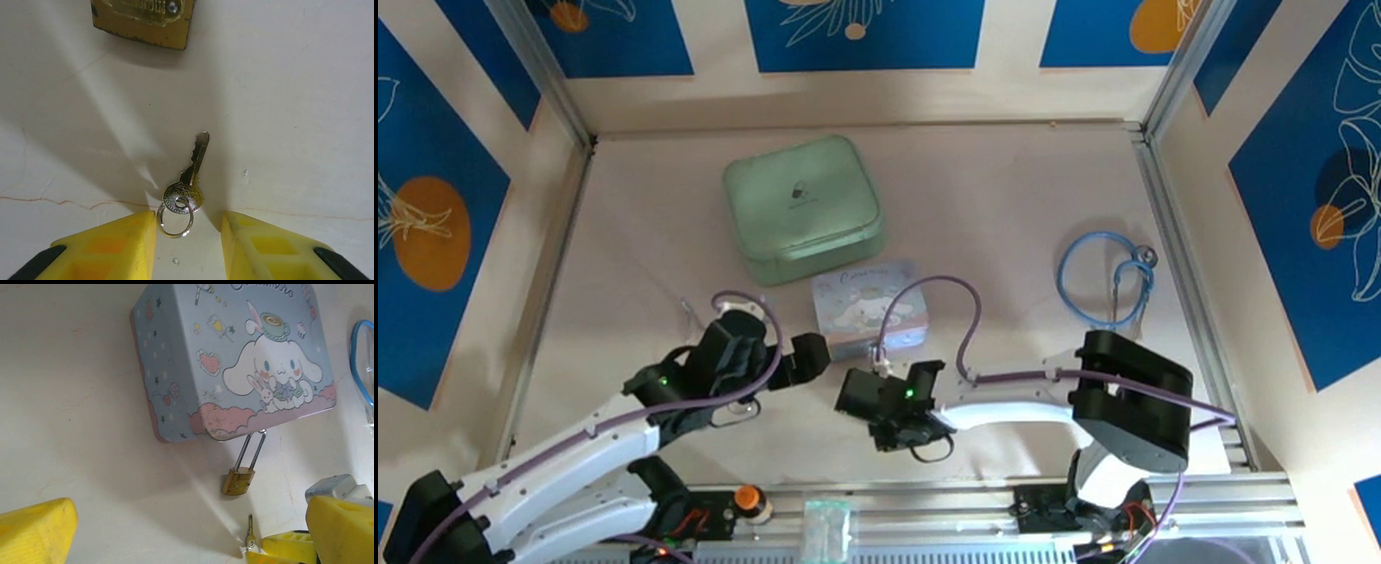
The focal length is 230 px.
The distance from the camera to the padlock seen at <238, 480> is 22cm.
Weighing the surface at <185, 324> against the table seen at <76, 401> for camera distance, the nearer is the surface at <185, 324>.
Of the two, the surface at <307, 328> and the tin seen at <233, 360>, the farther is the surface at <307, 328>.
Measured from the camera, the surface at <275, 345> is 18cm away.
